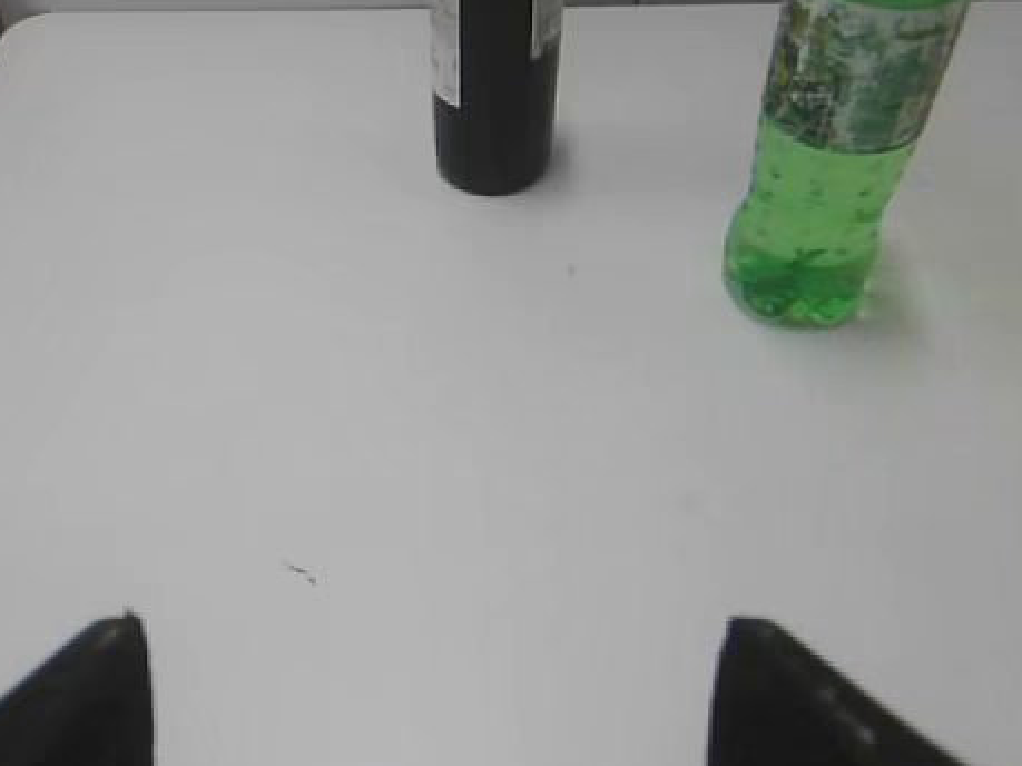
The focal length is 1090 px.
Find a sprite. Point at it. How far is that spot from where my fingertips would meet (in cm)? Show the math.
Where the fingertips would meet: pixel (427, 705), depth ~ 12.0 cm
Sprite: pixel (836, 119), depth ~ 37.9 cm
Forward = object depth - fingertip depth = 37.9 - 12.0 = 25.9 cm
Right of the fingertips ~ 14.5 cm
Down from the fingertips ~ -13.3 cm
Straight-line distance = sqrt(forward**2 + right**2 + down**2) = sqrt(25.9**2 + 14.5**2 + (-13.3)**2) = 32.5 cm
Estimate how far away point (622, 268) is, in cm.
48.8
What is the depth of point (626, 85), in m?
0.590
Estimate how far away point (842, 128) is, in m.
0.380
